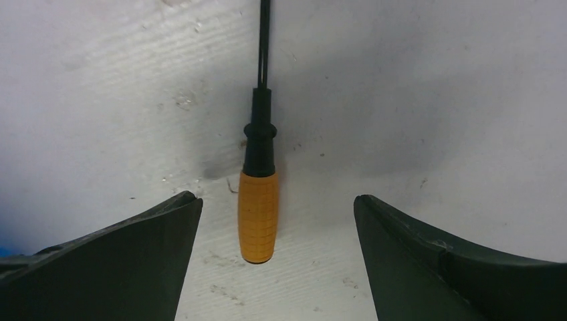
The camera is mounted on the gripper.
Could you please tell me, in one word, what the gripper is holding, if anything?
Nothing
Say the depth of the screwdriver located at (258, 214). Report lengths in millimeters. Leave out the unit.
148
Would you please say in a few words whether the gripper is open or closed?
It is open
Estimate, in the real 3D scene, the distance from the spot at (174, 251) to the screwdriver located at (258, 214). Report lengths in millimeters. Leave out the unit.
48
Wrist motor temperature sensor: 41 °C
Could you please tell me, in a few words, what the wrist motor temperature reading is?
41 °C
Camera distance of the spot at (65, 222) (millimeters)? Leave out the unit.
170
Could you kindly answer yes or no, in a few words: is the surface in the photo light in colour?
Yes, it is light
